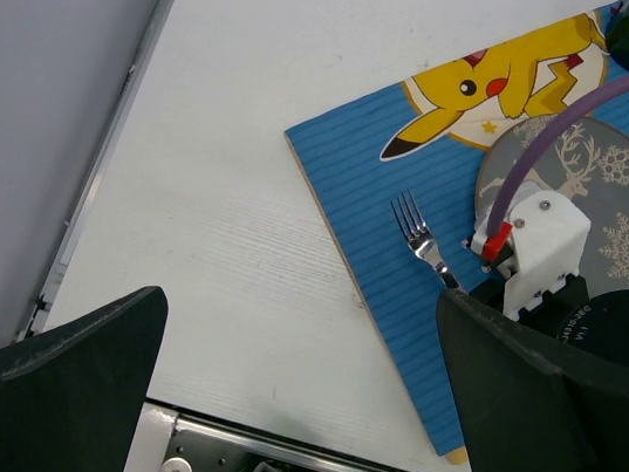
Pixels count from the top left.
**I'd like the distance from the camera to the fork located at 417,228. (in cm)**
46.4 centimeters

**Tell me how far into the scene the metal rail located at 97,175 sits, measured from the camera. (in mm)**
483 millimeters

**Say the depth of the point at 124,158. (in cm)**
47.1 centimeters

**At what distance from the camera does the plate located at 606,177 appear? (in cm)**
48.1 centimeters

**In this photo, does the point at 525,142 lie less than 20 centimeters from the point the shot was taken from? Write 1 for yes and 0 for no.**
0

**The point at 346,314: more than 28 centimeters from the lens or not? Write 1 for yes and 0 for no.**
1

